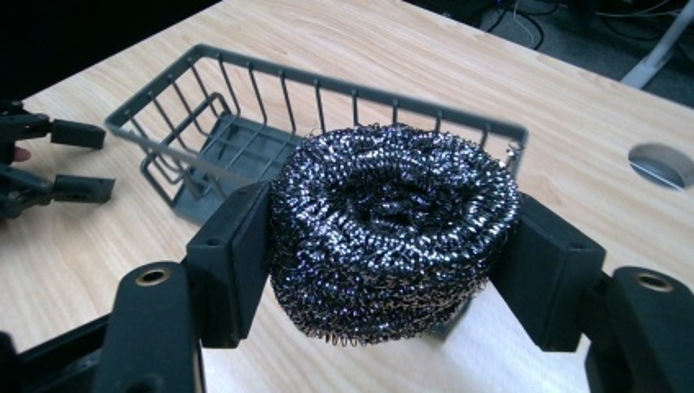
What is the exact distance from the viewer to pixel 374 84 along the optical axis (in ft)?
1.236

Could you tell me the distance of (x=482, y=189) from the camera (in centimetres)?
8.7

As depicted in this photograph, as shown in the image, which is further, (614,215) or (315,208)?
(614,215)

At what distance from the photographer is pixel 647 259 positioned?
0.245 metres

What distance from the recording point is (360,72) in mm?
390

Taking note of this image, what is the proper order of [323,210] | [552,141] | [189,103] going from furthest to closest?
1. [189,103]
2. [552,141]
3. [323,210]

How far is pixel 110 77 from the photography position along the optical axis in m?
0.414

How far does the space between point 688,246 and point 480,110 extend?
188 millimetres

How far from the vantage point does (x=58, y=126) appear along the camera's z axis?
31.5cm

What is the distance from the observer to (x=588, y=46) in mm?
1433

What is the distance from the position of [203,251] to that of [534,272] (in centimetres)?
6.9

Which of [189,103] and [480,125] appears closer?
[480,125]

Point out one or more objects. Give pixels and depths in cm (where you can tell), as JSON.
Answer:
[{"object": "round steel-wool scourer", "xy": [393, 228]}, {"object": "basket", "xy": [360, 89], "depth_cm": 21.7}]

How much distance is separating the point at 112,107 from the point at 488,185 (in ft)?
1.395

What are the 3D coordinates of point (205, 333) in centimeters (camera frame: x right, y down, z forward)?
(-2.9, 2.8, 7.2)

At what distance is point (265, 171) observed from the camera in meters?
0.263

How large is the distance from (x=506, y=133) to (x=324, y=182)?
0.466 feet

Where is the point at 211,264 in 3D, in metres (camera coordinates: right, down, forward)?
(-0.026, 0.013, 0.068)
